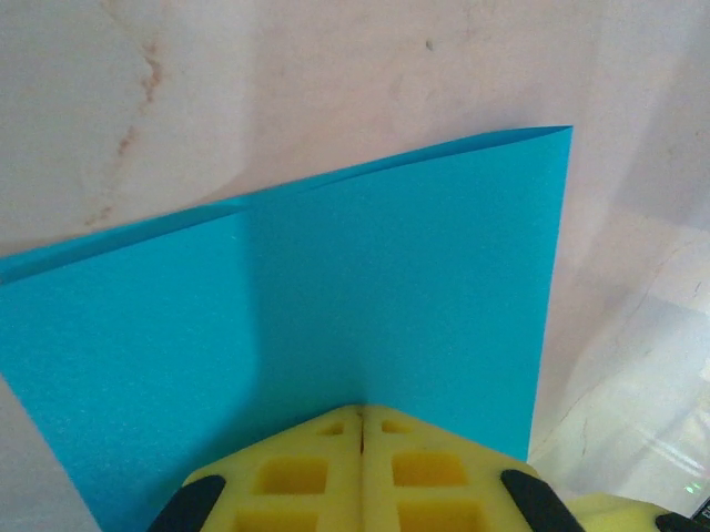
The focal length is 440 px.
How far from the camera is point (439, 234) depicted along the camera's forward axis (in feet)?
0.281

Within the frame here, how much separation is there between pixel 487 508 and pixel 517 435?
0.280 ft

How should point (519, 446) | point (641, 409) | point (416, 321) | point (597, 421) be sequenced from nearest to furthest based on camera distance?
point (416, 321) < point (519, 446) < point (597, 421) < point (641, 409)

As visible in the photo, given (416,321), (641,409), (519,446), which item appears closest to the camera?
(416,321)

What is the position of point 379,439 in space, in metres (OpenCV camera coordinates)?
(0.004, 0.030, 0.074)

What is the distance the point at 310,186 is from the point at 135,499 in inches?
2.33

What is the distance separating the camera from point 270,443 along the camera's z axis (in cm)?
7.4

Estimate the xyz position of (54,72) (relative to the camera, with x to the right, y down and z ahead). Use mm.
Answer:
(-33, -21, 48)

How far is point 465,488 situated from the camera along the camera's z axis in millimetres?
60

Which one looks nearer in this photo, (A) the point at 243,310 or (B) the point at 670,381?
(A) the point at 243,310

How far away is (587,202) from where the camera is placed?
112mm

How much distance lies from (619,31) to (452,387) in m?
0.090

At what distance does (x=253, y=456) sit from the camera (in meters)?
0.070

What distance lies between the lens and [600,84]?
9.9 centimetres

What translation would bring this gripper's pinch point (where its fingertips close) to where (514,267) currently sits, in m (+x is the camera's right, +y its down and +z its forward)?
(0.035, -0.034, 0.008)

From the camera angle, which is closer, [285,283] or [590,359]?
[285,283]

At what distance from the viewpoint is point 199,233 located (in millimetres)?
61

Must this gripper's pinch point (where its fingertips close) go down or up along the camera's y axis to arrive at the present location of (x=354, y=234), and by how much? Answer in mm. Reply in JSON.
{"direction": "up", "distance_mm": 40}

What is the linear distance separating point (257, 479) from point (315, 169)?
0.048 m

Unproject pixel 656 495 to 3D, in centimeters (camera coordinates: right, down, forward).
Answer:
(17.9, 13.8, 25.8)

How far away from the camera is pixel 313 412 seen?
86 millimetres

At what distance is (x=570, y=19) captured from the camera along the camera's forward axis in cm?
8.7

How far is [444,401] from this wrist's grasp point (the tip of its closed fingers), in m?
0.024

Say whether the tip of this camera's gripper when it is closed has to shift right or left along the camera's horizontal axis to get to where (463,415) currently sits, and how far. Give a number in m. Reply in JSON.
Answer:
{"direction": "right", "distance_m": 0.026}

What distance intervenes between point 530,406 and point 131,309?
0.115 meters

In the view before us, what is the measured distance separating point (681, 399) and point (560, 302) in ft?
0.509

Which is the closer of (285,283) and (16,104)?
(16,104)
